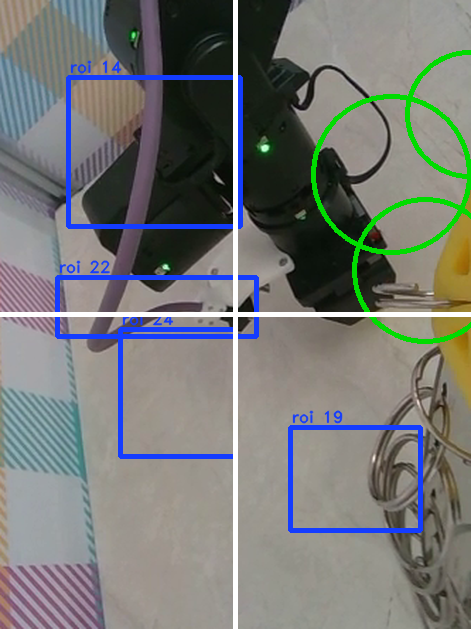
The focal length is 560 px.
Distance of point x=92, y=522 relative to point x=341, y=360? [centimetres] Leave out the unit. 31.2
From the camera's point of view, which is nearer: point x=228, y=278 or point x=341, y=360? point x=228, y=278
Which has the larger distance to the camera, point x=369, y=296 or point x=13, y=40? point x=13, y=40
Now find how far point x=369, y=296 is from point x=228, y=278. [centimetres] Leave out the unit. 9.9
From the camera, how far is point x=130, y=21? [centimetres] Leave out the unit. 24.6
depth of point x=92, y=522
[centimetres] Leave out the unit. 56.7
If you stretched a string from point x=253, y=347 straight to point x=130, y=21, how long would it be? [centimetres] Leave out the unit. 30.6
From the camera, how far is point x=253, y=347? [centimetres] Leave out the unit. 49.9
